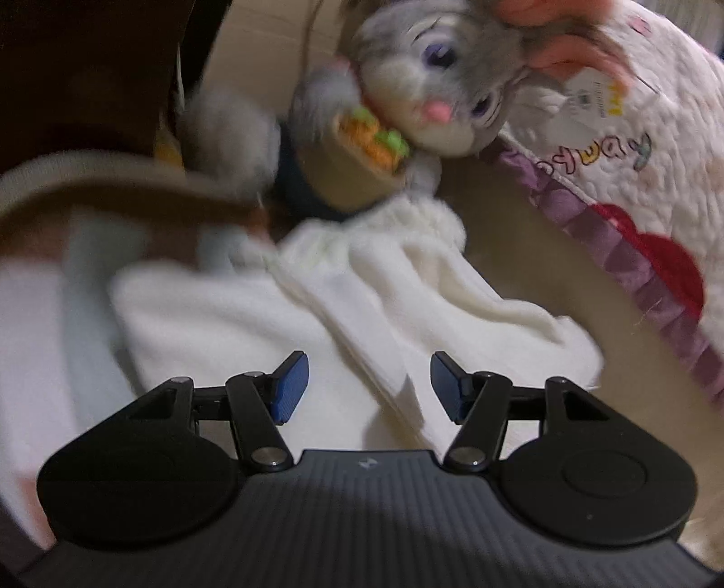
Judging by depth only, is the point at 540,44 nearer to the viewer than the point at 567,27? Answer yes or no.
Answer: no
What's the range from the camera to the point at 621,141? No need to be exact.
Answer: approx. 298 mm
Compare the depth of the point at 526,395 and the point at 362,117. Which is farther?
Answer: the point at 362,117
